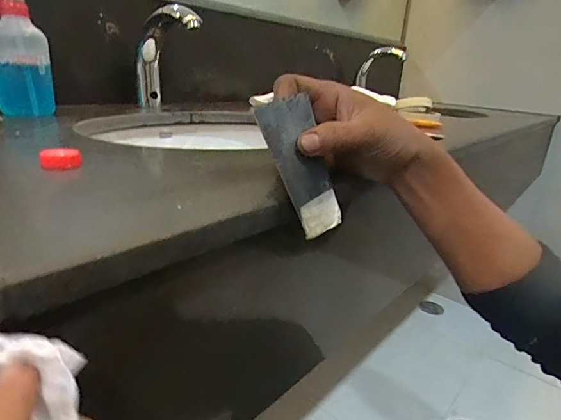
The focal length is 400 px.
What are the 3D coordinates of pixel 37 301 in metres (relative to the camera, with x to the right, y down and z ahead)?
(-0.103, 0.039, 0.168)

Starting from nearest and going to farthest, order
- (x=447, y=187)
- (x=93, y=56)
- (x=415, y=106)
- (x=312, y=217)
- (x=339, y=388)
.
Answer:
(x=312, y=217)
(x=447, y=187)
(x=93, y=56)
(x=415, y=106)
(x=339, y=388)

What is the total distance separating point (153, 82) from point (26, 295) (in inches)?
25.45

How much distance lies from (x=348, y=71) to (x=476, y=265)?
989 mm

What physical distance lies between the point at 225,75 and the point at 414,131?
0.874 m

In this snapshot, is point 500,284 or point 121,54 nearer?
point 500,284

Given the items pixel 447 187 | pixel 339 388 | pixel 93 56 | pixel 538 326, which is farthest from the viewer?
pixel 339 388

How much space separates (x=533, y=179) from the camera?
1.520 meters

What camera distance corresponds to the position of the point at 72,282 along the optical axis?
0.177m

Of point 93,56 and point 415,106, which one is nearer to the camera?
point 93,56

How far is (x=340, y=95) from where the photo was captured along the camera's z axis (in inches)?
12.15

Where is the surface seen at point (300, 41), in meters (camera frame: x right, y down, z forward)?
(0.051, -0.428, 1.014)

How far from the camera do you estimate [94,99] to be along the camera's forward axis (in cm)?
71.9

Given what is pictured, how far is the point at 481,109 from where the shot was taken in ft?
5.094

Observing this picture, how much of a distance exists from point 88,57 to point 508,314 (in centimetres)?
73.2

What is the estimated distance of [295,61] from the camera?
1040mm

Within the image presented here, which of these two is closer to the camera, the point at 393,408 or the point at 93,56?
the point at 93,56

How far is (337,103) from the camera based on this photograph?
0.310 meters

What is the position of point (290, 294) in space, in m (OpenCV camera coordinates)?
(0.016, 0.140, 0.656)

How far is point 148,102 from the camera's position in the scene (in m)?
0.748

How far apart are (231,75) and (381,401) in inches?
40.82

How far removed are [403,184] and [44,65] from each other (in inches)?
19.93

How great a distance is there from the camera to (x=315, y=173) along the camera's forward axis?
0.298 meters
